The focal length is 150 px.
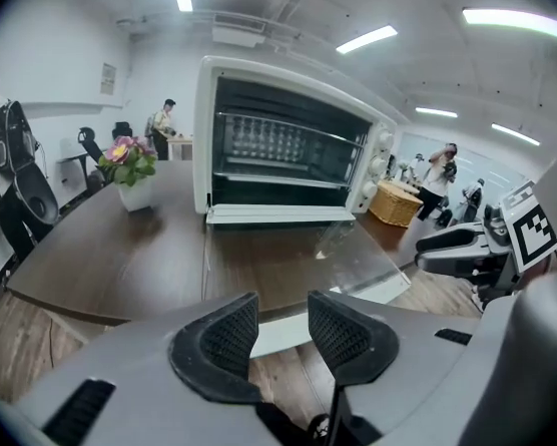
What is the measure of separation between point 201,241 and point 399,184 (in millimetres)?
2526

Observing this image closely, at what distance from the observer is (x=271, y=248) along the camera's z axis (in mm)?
245

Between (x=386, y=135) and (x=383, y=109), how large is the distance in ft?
17.212

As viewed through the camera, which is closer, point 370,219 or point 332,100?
point 332,100

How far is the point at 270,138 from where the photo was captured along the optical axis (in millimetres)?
434

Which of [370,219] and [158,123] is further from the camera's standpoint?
[158,123]

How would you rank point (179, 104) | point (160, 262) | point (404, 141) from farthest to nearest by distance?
point (404, 141), point (179, 104), point (160, 262)

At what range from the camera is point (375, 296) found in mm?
187

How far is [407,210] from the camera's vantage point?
38.5 centimetres

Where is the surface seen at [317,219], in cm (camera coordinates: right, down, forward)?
(8.0, -0.6, 31.0)

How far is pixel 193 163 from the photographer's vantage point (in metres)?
0.207

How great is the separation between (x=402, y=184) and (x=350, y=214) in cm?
230.5

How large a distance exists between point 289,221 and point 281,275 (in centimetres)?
11.4

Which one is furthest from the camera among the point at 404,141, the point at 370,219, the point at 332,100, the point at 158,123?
the point at 404,141

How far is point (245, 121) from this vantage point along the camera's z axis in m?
0.385

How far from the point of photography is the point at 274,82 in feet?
0.583

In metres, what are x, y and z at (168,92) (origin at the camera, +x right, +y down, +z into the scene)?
(-2.318, -2.707, 2.144)

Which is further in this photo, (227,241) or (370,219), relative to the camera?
(370,219)

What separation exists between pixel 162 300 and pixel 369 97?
209.06 inches

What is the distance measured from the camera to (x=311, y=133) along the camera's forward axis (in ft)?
1.483

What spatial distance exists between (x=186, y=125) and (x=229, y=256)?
377.8cm

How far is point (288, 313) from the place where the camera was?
15.6cm

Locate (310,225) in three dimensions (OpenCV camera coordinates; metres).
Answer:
(0.069, 0.005, 0.328)
